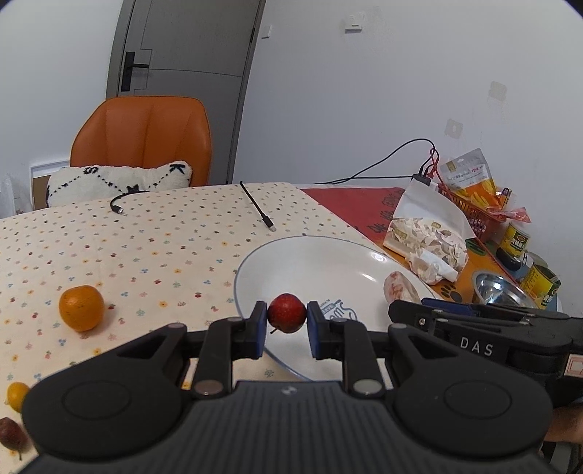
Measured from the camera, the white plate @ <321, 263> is 31.2 cm away.
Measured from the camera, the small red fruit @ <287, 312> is 14.6 cm away.
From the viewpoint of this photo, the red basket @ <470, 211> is 58.2 cm away.
